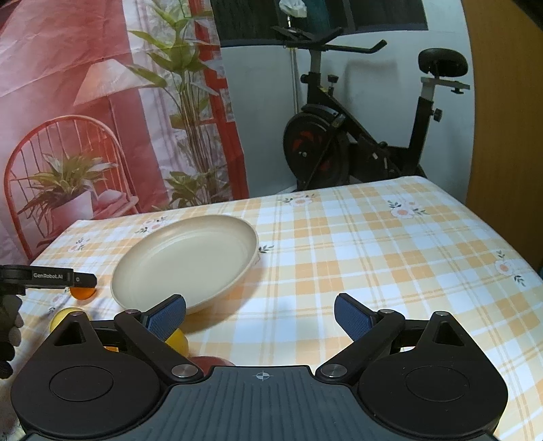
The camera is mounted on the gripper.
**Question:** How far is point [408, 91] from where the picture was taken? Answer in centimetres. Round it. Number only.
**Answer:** 93

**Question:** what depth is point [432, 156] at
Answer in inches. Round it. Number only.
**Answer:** 40

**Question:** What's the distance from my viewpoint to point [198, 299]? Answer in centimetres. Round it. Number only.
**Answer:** 26

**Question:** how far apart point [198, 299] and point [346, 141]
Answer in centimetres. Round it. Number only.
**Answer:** 112

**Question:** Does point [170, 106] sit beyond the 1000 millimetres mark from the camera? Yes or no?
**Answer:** No.

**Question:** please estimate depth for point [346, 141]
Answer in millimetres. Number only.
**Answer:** 1124

